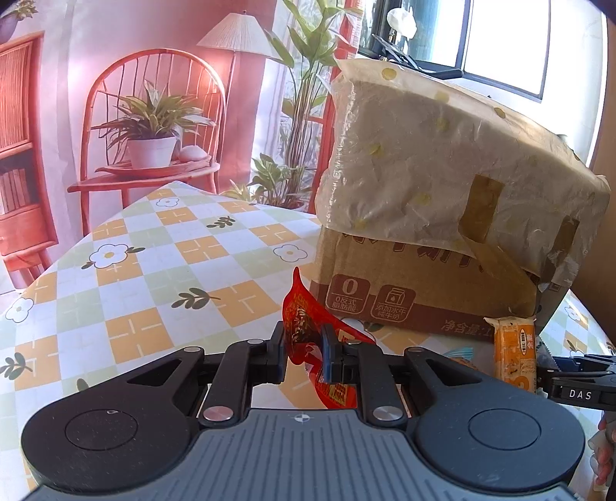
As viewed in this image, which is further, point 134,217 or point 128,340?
point 134,217

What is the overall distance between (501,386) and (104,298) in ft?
1.05

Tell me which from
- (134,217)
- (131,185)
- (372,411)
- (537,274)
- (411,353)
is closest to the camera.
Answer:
(372,411)

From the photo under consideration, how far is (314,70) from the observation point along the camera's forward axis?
2.701 ft

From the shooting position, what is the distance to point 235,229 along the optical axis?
40.5 cm

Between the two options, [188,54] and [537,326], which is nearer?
[537,326]

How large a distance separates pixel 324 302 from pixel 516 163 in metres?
0.21

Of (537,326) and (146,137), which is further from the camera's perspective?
(146,137)

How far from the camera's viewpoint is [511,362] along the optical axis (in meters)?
0.19

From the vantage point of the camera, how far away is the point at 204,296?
28.0 centimetres

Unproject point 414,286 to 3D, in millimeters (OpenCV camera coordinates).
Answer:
(100, 23, 247)

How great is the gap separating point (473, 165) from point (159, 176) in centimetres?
76.6

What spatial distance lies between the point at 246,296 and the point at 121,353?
137 millimetres

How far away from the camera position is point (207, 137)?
0.74 metres

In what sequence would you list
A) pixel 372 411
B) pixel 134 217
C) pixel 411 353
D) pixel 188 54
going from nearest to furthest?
pixel 372 411
pixel 411 353
pixel 134 217
pixel 188 54

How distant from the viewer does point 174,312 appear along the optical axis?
252mm

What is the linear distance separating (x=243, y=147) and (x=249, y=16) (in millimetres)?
422

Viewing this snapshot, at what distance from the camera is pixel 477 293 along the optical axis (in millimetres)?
238

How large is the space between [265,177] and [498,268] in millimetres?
852

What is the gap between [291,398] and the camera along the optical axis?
0.655 ft

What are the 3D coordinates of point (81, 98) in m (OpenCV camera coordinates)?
(-0.536, -0.392, 0.454)

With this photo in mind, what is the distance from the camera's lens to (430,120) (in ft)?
0.57

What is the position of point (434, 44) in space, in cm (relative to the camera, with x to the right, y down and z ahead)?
(76.1, -124.8, 118.7)
